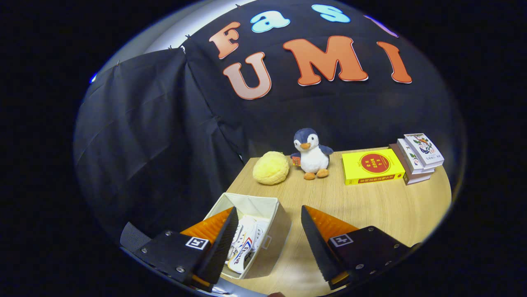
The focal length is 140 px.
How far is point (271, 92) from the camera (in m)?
0.68
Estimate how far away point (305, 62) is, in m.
0.48
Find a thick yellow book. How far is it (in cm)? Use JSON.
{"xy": [372, 166], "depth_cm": 40.7}
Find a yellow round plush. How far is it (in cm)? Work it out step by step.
Location: (271, 166)
Opposite edges: (253, 168), (288, 168)
Apparent size = 288 − 253 = 35 px
Actual size ≈ 14.3 cm
Depth = focal length × actual size ÷ apparent size = 140 × 14.3 ÷ 35 = 57.2 cm
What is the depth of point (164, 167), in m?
0.69
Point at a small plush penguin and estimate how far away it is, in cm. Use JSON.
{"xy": [315, 153], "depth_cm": 49.8}
